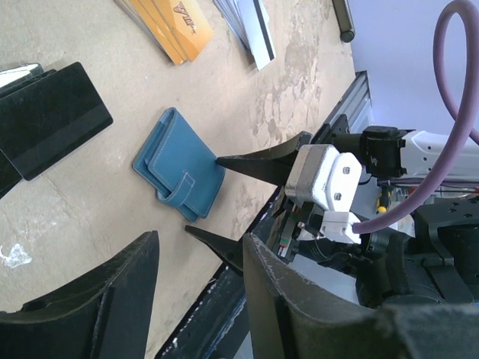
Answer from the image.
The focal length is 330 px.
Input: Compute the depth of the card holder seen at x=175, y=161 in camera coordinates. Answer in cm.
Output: 33.2
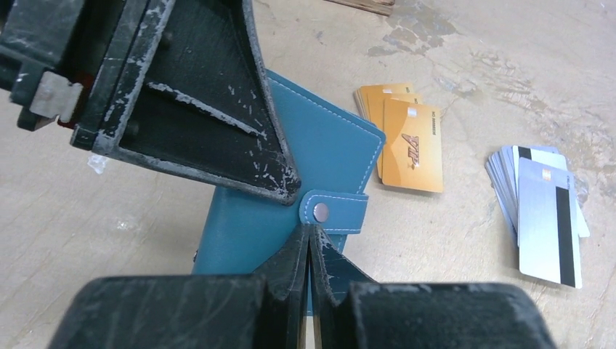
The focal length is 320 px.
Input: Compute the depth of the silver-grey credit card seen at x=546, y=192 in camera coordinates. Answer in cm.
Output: 27.6
